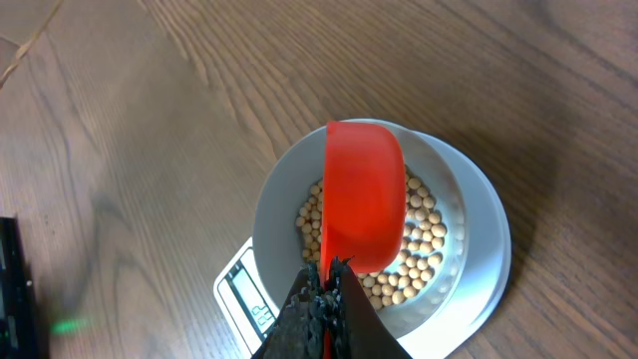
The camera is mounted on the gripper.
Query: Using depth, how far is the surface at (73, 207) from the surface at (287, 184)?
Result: 39.3 cm
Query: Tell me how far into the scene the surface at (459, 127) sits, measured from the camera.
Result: 23.9 cm
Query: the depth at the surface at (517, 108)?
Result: 22.4 cm
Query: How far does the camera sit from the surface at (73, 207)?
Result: 44.1 cm
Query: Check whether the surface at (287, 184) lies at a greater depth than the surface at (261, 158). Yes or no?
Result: no
